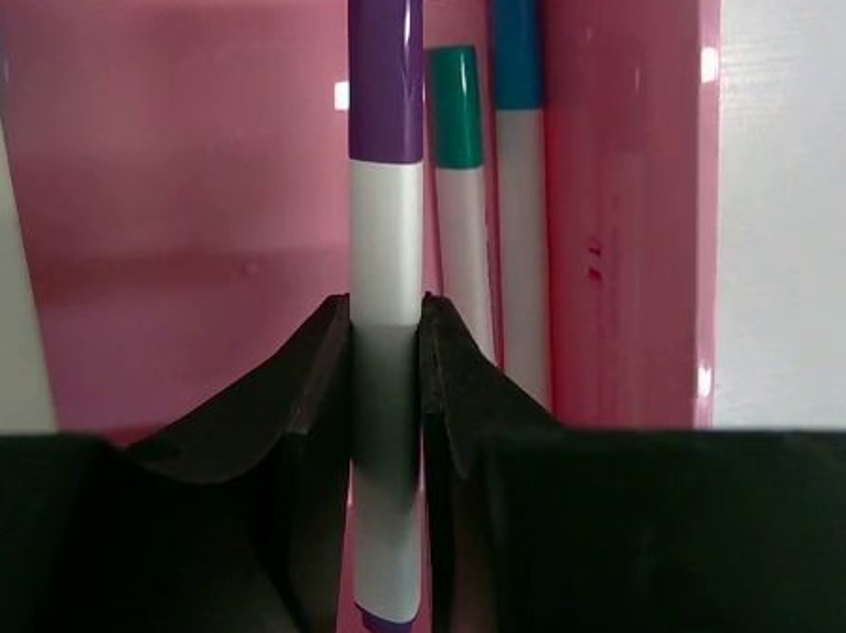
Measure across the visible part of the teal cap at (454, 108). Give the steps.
Real size: about 2.9 cm
Edge pixels: (450, 48), (459, 168)
Size in pixels = sqrt((459 - 450)^2 + (168 - 48)^2) = 120 px
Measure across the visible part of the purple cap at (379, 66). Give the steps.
Real size: about 1.1 cm
Edge pixels: (350, 66), (422, 66)
Size in pixels = 422 - 350 = 72 px
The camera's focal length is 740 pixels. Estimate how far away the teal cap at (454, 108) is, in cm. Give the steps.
Depth = focal length * real size / size in pixels = 740 * 2.9 / 120 = 17.9 cm
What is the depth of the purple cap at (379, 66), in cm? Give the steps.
Depth = focal length * real size / size in pixels = 740 * 1.1 / 72 = 11.3 cm
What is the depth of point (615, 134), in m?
0.157
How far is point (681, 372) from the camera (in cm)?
14.1
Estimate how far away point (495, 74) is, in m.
0.188
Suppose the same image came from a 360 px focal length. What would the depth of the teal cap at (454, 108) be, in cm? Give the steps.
Depth = focal length * real size / size in pixels = 360 * 2.9 / 120 = 8.7 cm
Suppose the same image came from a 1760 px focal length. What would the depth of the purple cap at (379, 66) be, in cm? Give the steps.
Depth = focal length * real size / size in pixels = 1760 * 1.1 / 72 = 26.9 cm
